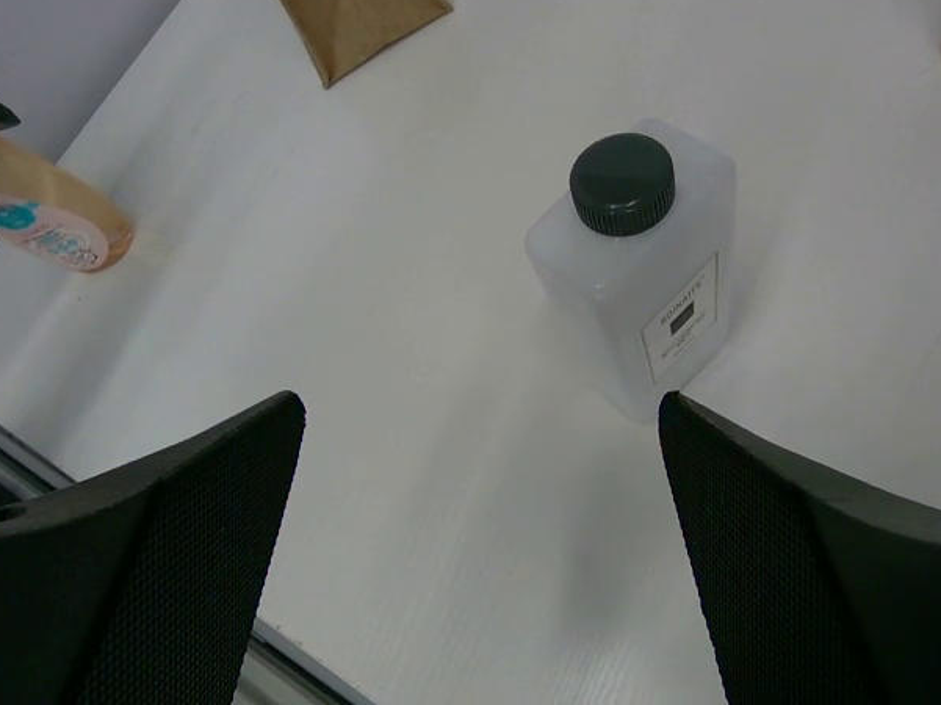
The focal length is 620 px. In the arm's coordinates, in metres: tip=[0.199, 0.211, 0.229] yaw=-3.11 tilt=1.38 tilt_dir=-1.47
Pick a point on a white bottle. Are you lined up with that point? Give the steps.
White bottle: pixel (642, 276)
Where the gripper would land if it went straight down: (621, 539)
Error right in the picture ≈ 0.038 m
Error up in the picture ≈ 0.066 m
Picture right, in the arm's axes = (cos(yaw), sin(yaw)) = (cos(-3.11), sin(-3.11)) = (-1.000, -0.032)
Picture up, in the arm's axes = (-sin(yaw), cos(yaw)) = (0.032, -1.000)
Move = error right * picture right + error up * picture up = 0.038 * (-1.000, -0.032) + 0.066 * (0.032, -1.000) = (-0.036, -0.067) m
New position = tip + move = (0.199, 0.211) + (-0.036, -0.067) = (0.163, 0.144) m
Distance to move = sqrt((-0.036)^2 + (-0.067)^2) = 0.076 m
Lined up (within 0.02 m)? 0.076 >= 0.02, so no
